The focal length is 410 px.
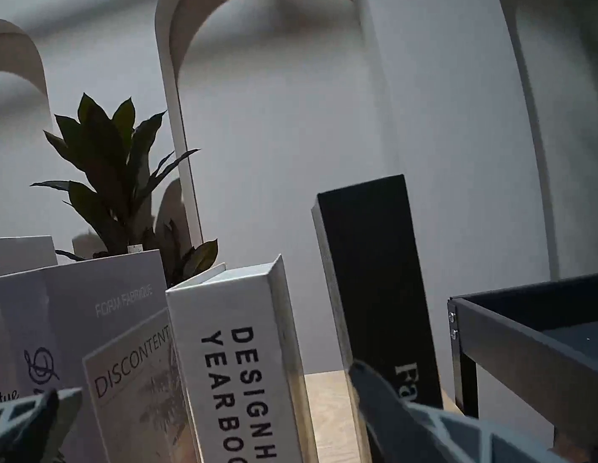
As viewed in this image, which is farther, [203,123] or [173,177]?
[203,123]

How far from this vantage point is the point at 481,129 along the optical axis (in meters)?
1.545

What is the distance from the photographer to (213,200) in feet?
5.663

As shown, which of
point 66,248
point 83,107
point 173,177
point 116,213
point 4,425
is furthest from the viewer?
point 66,248

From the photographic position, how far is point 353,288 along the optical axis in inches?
6.57

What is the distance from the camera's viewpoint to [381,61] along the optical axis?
5.082ft

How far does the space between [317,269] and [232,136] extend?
656 millimetres

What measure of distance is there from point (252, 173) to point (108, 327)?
5.077ft

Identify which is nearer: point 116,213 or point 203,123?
point 116,213

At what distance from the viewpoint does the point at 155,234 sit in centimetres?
152.0

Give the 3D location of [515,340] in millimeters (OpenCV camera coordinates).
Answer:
(178, 86, 339)

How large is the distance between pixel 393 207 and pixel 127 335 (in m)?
0.169

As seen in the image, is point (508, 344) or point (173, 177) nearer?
point (508, 344)

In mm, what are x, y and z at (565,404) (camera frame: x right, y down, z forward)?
(185, 113, 270)

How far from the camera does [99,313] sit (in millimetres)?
203

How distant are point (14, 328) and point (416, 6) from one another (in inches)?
68.08

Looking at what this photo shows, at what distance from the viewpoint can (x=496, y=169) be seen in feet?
5.068

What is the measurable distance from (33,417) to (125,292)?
172 mm

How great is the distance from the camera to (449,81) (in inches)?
60.90

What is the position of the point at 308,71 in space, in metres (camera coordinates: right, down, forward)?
(0.048, -0.651, 1.728)

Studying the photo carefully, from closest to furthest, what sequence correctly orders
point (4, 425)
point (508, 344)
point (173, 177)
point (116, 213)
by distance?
point (4, 425) → point (508, 344) → point (116, 213) → point (173, 177)

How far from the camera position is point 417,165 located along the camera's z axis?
5.062 feet

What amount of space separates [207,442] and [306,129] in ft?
5.372
